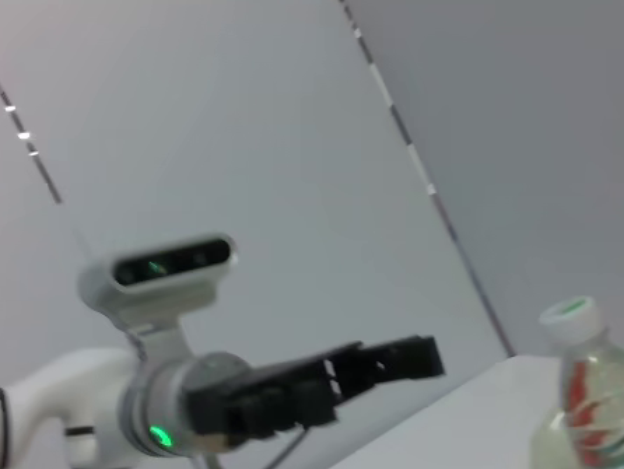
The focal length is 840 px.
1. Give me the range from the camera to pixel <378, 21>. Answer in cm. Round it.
97
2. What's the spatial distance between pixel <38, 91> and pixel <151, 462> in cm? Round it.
42
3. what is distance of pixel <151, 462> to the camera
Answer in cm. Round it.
94
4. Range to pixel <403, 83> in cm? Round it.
98
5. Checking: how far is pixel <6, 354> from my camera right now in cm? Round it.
90
